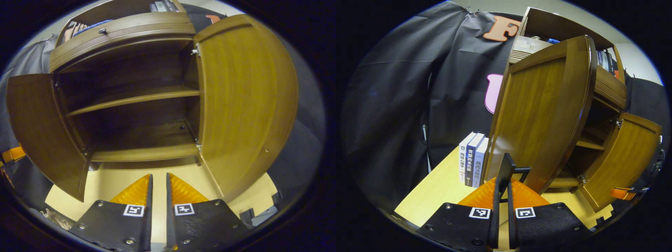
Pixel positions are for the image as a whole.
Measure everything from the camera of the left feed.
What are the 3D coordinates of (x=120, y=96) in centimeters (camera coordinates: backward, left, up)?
(-43.2, 20.1, 14.3)

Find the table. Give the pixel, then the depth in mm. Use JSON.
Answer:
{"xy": [116, 180], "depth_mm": 473}

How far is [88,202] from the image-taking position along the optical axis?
0.318 metres

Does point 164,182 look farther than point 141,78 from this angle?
No

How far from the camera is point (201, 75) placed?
293mm

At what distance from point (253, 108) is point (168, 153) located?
0.424m

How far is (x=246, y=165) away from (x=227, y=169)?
3.15 inches

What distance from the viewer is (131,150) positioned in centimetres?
53.7

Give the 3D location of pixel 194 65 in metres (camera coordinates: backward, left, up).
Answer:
(-0.342, -0.099, 0.244)

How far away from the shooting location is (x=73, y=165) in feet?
0.953

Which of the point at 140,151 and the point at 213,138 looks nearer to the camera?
the point at 213,138

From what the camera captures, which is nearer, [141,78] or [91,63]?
[91,63]

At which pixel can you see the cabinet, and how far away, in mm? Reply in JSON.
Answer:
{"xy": [140, 115], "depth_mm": 744}

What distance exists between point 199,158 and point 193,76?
0.383 metres

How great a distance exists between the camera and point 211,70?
238 mm

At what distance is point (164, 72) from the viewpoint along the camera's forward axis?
57.1 centimetres

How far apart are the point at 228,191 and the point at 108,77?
791 millimetres

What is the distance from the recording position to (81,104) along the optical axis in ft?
1.399

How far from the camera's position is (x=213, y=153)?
0.319 m
